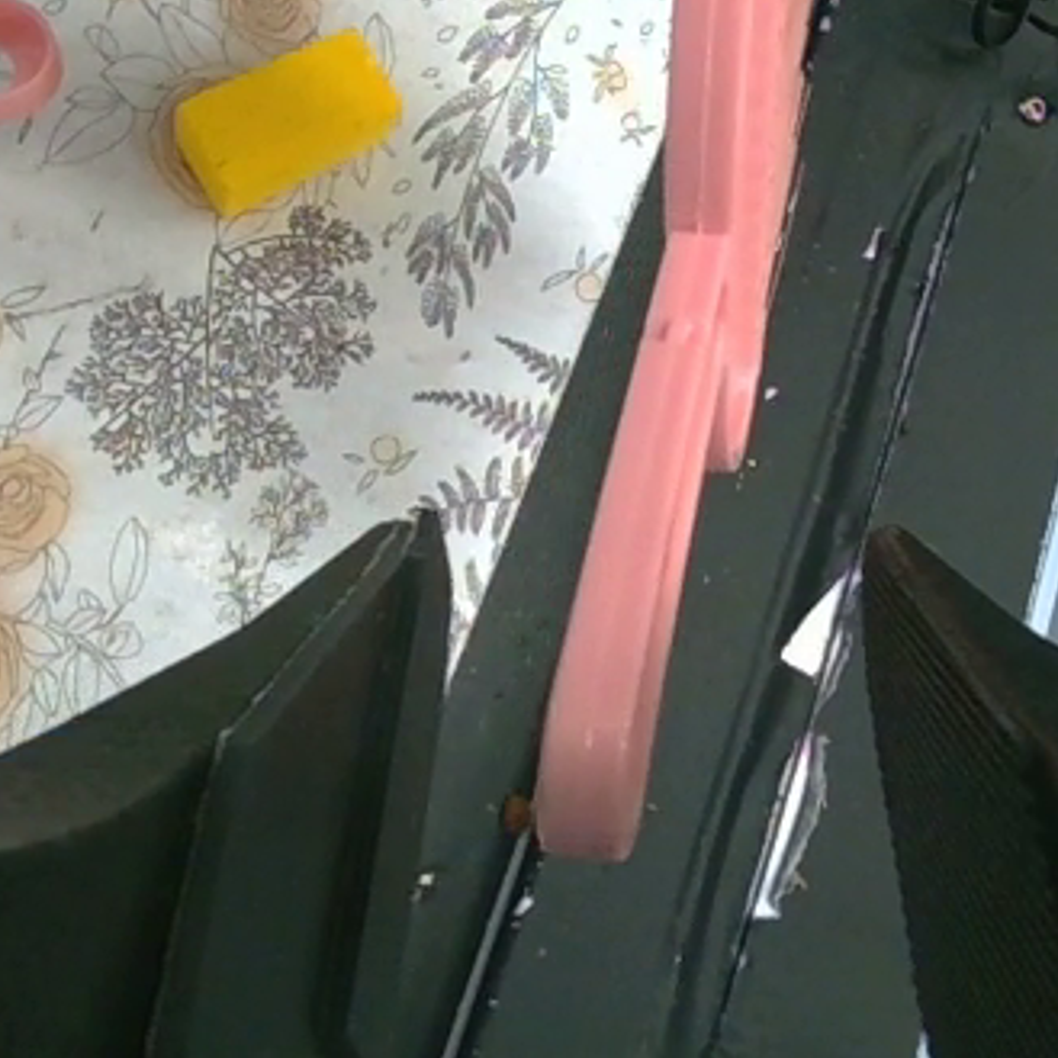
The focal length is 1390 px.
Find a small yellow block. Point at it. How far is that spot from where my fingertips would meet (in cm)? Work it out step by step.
Where the fingertips would meet: pixel (645, 540), depth ≈ 14.9 cm
Small yellow block: pixel (287, 120), depth ≈ 34.3 cm
Forward = object depth − fingertip depth = 34.3 − 14.9 = 19.4 cm
Right of the fingertips ≈ -9.2 cm
Down from the fingertips ≈ -7.9 cm
Straight-line distance = √(forward² + right² + down²) = √(19.4² + (-9.2)² + (-7.9)²) = 22.9 cm
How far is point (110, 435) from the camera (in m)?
0.34
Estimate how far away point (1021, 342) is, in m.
0.43
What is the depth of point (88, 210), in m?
0.35
